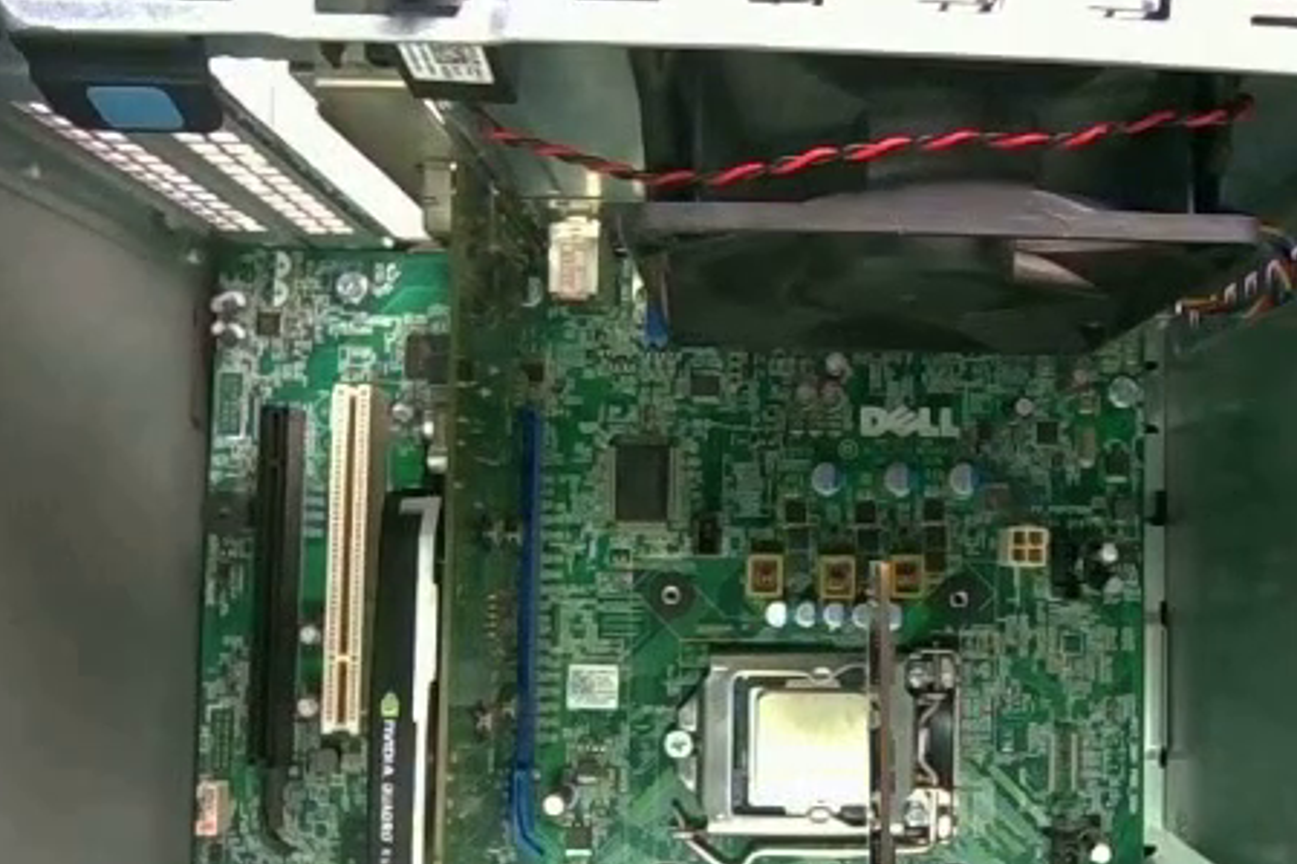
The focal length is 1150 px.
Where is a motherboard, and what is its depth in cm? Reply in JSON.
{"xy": [544, 605], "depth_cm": 29.6}
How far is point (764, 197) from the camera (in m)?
0.159
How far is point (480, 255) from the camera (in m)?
0.244
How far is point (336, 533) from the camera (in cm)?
28.2
